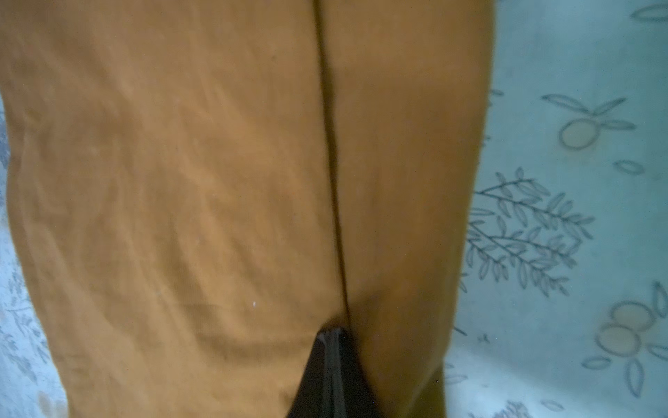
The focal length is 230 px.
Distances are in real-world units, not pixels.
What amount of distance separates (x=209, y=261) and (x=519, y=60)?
0.130 m

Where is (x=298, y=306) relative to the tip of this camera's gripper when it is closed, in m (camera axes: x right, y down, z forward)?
(-0.014, -0.013, 0.002)

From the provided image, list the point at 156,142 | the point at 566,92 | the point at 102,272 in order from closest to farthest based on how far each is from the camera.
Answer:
the point at 566,92 → the point at 156,142 → the point at 102,272

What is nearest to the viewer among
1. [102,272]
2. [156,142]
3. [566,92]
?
[566,92]

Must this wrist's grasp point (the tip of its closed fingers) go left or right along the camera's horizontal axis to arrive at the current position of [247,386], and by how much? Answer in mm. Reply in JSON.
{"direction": "left", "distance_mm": 39}

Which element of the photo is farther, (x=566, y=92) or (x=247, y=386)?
(x=247, y=386)

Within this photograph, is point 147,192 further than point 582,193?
Yes

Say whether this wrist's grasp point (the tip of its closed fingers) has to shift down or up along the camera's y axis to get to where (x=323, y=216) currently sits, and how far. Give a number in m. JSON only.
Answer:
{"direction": "up", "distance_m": 0.048}

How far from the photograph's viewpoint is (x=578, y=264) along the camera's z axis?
0.071 metres

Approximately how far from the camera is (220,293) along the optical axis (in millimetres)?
103

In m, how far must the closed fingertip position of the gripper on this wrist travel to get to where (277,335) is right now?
0.024

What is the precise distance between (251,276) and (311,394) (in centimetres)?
5.0

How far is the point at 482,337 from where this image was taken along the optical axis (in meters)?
0.083

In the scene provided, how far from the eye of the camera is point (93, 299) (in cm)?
13.7

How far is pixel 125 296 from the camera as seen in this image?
123 millimetres

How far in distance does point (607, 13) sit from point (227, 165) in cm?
12.3

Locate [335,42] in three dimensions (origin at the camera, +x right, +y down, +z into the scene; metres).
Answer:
(0.002, -0.048, 0.073)

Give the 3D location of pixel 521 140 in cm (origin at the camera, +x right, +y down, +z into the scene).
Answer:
(6.0, -2.0, 7.3)

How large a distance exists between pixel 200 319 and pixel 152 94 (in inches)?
3.63

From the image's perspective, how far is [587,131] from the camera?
6.7cm

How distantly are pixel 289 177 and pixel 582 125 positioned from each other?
0.091 m

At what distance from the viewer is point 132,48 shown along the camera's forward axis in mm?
94

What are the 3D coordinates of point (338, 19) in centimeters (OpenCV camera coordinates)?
(0.2, -5.4, 7.2)

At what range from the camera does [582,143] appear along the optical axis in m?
0.068

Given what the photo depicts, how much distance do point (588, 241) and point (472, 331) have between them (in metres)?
0.044

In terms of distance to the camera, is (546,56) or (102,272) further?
(102,272)

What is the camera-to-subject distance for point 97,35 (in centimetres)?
10.0
